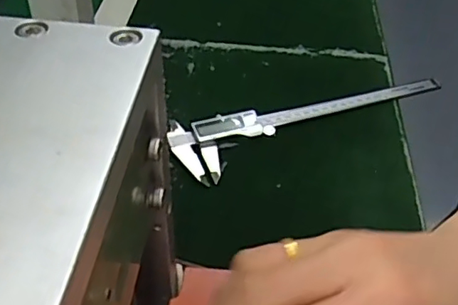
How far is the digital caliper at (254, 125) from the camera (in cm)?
53.2
